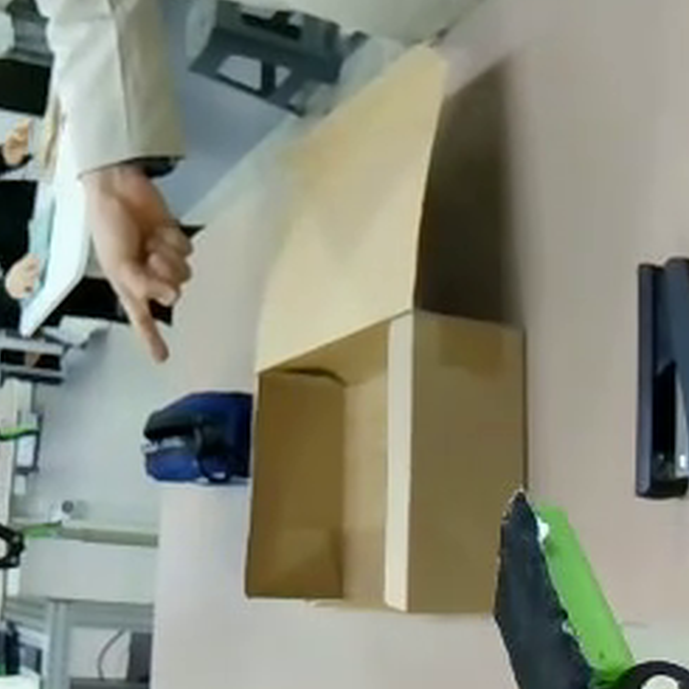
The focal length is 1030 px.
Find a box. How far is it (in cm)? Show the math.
Position in the image: (361, 389)
Endpoints: (381, 604), (408, 54)
Size in the image = √((408 − 381)² + (604 − 54)²) = 551 px
Real size ≈ 41.0 cm
Distance = focal length × real size / size in the image = 1030 × 41.0 / 551 = 76.6 cm
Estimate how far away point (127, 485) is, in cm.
407.0
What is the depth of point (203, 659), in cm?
103.5
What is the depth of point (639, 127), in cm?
55.9
